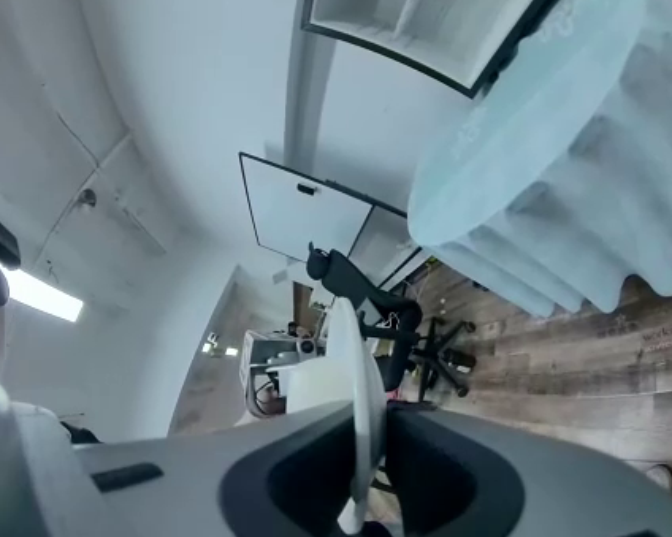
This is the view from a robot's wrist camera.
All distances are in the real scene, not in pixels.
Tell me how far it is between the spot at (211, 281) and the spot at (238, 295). ~0.90 meters
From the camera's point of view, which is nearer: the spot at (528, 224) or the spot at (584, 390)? the spot at (528, 224)
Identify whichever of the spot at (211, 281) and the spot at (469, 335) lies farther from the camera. the spot at (211, 281)
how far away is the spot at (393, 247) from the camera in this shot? ~2.16 meters
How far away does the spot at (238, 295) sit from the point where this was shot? ~3.67 meters
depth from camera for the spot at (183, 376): ~2.40 meters
